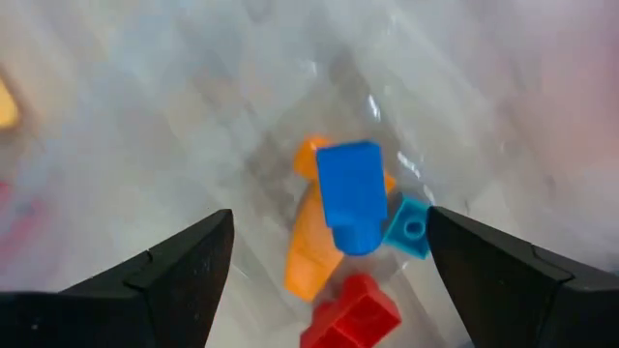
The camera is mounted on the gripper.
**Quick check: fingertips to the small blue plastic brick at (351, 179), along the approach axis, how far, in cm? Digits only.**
4.9

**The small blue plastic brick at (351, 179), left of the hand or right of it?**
right

